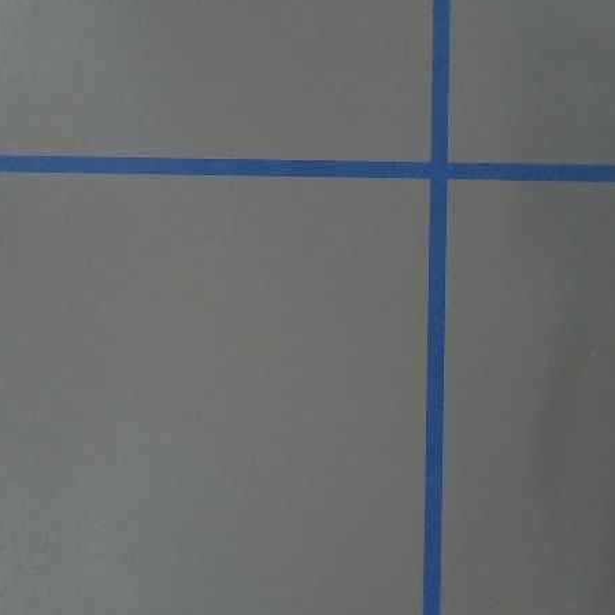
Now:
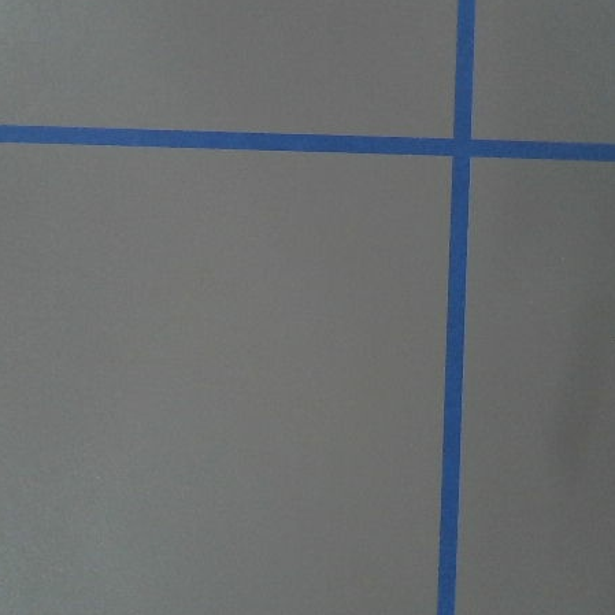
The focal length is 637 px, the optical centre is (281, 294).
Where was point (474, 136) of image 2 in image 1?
[451, 159]
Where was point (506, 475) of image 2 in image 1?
[488, 486]
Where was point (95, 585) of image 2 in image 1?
[91, 599]
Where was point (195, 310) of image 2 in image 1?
[184, 330]
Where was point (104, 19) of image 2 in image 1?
[93, 52]
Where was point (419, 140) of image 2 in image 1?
[398, 163]
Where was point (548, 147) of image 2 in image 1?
[522, 168]
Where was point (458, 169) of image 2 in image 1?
[435, 191]
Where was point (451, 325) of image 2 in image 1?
[432, 341]
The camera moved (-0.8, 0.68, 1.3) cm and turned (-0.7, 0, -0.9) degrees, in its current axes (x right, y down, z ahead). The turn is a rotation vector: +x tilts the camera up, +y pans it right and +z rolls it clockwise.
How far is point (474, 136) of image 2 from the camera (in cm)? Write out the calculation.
In image 1: (451, 159)
Lens distortion: small
Without the rotation = (451, 159) rotated by (0.7, 0, 0.9) degrees = (454, 154)
Disparity in x = 454 − 474 = -20 px
Pixels from centre = 454 − 281 = 173 px
Depth = (focal length × move right − pixels from centre × move ahead) / disparity = (637 × (-0.8) − 173 × 1.3) / (-20) = (-509.6 − 224.9) / (-20) = -734.5 / (-20) = 36.7 cm
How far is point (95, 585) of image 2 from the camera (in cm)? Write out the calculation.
In image 1: (91, 599)
Lens distortion: small
Without the rotation = (91, 599) rotated by (0.7, 0, 0.9) degrees = (87, 586)
Disparity in x = 87 − 95 = -8 px, too small to triangulate
Depth by eye ≈ 36.9 cm
